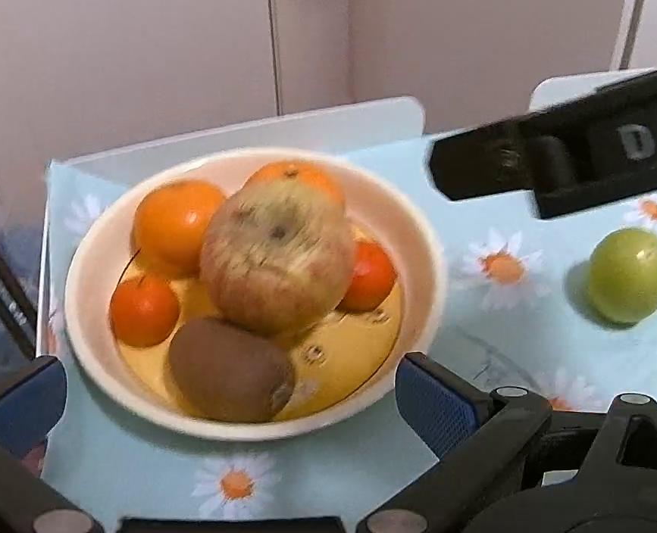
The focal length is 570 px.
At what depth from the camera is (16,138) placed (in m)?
1.171

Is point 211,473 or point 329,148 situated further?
point 329,148

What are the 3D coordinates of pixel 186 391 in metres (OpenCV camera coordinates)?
(-0.062, 0.056, 0.244)

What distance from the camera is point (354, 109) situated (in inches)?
15.40

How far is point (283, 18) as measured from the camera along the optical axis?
1.200 meters

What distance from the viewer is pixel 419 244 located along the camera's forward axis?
312mm

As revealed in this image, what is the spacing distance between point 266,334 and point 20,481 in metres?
0.186

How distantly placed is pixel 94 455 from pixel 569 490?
0.233 meters

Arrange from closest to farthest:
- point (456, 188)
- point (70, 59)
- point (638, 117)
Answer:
point (638, 117) < point (456, 188) < point (70, 59)

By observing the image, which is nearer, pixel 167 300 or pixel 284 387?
pixel 284 387

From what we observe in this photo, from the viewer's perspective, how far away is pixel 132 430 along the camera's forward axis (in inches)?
10.16

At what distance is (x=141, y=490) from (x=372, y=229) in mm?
200

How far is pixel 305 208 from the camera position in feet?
0.821

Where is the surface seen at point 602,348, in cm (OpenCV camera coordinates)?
(16.1, 4.8, 30.1)

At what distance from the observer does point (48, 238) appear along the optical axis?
28.9cm

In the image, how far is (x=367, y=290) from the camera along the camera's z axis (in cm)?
29.3

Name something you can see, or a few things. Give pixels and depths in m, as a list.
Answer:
- cream bowl (420,232): 0.312 m
- brown kiwi (231,369): 0.241 m
- large mottled apple (276,263): 0.234 m

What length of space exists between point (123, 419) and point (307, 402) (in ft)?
0.298
